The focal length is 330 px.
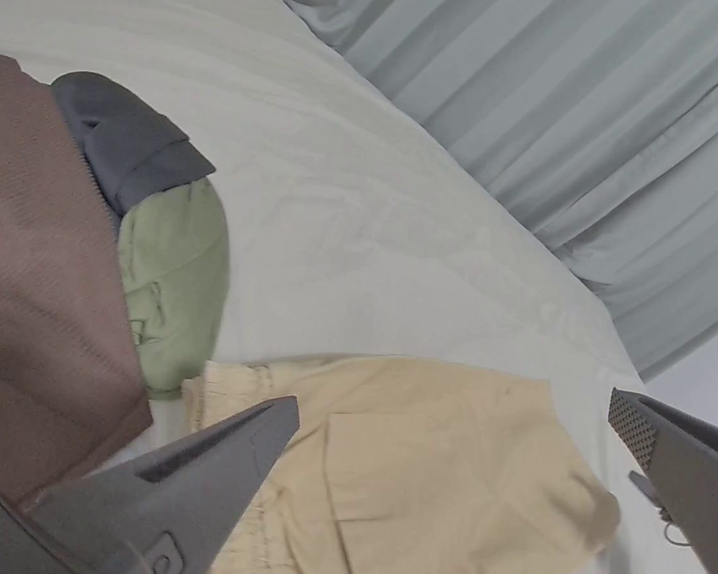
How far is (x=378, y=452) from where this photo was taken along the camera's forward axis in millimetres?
228

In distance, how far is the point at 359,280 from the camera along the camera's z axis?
365 millimetres

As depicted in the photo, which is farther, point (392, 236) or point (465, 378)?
point (392, 236)

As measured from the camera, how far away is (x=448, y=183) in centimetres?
80.7

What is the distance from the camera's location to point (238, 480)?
76 millimetres

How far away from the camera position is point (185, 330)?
20.2 cm

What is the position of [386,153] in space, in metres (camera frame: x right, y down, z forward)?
(0.047, -0.265, 0.635)

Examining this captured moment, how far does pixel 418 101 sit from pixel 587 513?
1.11 metres

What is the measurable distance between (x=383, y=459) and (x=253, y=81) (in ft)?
1.66

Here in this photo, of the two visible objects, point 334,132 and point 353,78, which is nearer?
point 334,132

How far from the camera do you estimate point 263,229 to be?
31.8 cm

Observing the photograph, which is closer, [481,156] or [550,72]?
[550,72]

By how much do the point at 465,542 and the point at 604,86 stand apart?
1.22 m

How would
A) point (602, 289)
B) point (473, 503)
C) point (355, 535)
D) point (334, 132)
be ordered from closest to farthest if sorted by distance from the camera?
point (355, 535) < point (473, 503) < point (334, 132) < point (602, 289)

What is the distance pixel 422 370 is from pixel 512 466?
15.1cm

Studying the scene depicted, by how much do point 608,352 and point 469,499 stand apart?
94.5 centimetres

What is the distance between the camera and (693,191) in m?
0.86

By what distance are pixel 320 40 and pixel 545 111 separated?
2.491ft

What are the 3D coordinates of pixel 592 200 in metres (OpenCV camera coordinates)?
(0.861, -0.309, 1.010)

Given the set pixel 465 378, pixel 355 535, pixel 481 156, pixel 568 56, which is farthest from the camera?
pixel 481 156

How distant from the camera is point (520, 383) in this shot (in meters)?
0.43

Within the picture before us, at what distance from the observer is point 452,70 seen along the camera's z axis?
34.23 inches

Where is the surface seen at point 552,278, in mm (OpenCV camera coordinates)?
(605, -12, 942)
